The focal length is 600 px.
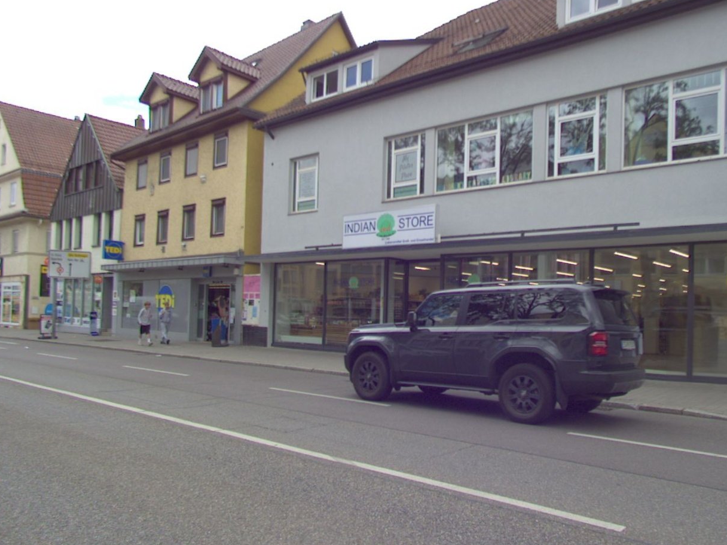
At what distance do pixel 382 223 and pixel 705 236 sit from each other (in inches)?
327

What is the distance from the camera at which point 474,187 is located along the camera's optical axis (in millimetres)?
16070

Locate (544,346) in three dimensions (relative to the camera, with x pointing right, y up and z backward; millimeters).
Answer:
(2361, -939, -7592)

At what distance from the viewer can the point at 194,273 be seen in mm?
25403

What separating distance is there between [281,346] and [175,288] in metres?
7.75

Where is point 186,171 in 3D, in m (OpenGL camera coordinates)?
(-7.64, 4.25, -26.70)

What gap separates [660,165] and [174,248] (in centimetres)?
2036

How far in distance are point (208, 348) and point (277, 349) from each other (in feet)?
10.8

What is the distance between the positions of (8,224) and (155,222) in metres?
18.8

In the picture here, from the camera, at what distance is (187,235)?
26.5 metres

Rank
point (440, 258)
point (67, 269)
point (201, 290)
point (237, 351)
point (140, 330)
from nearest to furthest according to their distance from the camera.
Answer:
point (440, 258)
point (237, 351)
point (140, 330)
point (201, 290)
point (67, 269)

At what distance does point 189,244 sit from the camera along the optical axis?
25942 millimetres

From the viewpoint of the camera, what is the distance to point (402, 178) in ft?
59.3

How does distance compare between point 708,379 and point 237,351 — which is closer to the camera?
point 708,379

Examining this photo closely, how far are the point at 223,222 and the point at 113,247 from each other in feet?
28.2

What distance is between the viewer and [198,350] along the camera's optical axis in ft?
73.2

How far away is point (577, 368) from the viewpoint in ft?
23.9

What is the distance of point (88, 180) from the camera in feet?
111

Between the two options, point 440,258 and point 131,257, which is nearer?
point 440,258

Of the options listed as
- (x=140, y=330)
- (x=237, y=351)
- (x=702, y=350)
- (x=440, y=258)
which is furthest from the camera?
(x=140, y=330)

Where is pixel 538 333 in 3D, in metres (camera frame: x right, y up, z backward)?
(2.32, -0.79, -7.73)

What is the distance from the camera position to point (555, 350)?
7.49m
